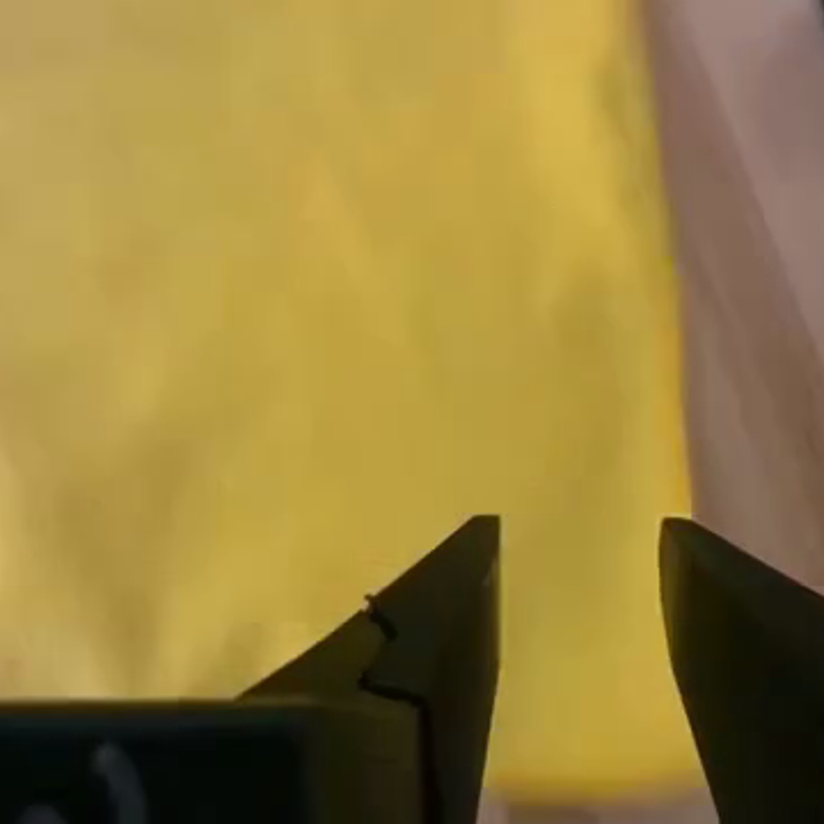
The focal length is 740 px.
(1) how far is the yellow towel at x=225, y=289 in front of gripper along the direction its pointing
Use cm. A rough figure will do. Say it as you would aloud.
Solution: seven centimetres
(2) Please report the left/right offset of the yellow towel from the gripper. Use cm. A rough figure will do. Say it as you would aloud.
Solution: left eight centimetres
